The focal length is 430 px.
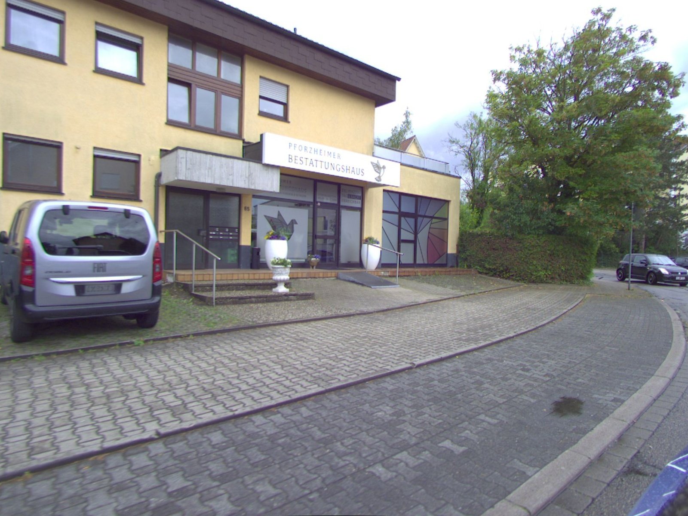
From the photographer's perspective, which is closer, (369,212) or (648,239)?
(369,212)

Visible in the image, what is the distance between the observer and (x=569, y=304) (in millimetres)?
11180

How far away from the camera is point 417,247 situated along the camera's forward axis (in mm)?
17629

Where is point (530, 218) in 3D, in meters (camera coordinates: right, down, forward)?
(7.79, -1.58, 17.90)

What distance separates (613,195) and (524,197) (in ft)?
10.4

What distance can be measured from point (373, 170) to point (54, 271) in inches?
390

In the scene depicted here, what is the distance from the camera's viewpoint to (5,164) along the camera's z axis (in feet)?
28.8

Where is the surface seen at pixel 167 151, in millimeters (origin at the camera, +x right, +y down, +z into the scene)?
(-4361, -2543, 10469)

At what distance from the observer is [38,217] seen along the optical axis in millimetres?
5239

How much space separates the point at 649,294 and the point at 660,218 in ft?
132

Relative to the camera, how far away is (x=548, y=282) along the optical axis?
55.0ft

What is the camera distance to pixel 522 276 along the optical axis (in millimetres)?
16935

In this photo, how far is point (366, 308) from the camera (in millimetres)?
8864

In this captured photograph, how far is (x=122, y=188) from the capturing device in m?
10.3

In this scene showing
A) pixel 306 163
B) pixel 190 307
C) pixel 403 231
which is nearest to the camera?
pixel 190 307

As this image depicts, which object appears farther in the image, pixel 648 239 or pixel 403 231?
pixel 648 239

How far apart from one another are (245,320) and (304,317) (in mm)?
1047

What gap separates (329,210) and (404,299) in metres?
7.68

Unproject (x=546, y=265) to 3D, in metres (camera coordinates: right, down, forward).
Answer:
(7.82, 0.29, 16.58)

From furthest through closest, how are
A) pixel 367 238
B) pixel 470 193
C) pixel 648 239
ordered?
pixel 648 239 → pixel 470 193 → pixel 367 238

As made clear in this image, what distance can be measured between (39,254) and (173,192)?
6.07 meters

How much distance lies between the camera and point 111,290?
5696 mm

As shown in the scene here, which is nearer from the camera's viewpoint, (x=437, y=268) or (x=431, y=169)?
(x=437, y=268)
